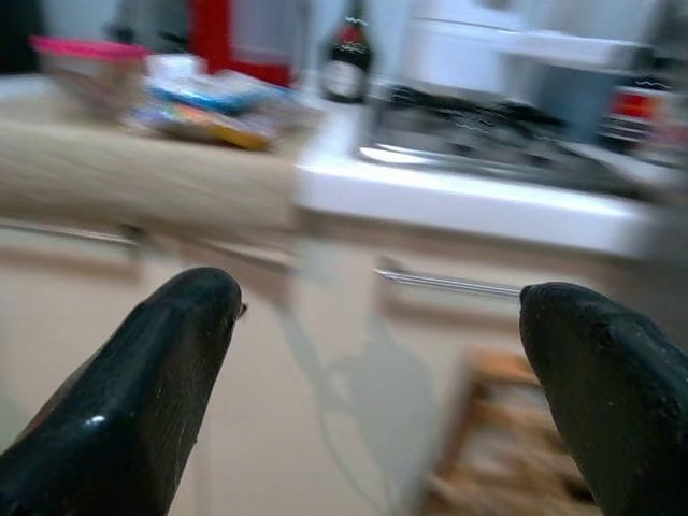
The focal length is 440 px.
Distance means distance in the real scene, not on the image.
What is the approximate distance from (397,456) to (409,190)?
34.0 cm

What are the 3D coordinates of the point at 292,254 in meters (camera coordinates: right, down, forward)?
(-0.048, 0.001, 0.408)

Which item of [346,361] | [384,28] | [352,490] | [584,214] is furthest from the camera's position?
[384,28]

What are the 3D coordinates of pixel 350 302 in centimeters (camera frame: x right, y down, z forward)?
(0.7, 4.9, 43.0)

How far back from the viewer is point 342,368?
47.0cm

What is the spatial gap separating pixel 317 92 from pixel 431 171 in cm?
53.6

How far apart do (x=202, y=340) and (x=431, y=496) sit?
523 millimetres

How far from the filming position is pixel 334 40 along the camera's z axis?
0.78m

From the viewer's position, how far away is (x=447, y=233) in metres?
0.39

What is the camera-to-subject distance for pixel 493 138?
49.1 cm

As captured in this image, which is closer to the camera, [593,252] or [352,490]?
[593,252]

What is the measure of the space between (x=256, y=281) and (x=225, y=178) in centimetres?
11.4

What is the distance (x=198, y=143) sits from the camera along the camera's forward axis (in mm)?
370

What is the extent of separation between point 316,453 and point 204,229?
1.071 feet

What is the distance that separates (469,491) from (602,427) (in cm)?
49.3

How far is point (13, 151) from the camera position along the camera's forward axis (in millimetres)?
374

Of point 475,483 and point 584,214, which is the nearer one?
point 584,214

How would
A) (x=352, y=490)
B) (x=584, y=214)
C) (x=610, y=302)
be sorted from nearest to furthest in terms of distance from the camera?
(x=610, y=302)
(x=584, y=214)
(x=352, y=490)

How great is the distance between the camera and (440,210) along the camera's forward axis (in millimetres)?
371

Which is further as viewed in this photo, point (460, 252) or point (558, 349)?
point (460, 252)

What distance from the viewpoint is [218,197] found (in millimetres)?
362

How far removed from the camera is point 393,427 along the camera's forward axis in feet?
1.65

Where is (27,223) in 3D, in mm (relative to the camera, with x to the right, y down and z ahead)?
(-308, -29, 416)
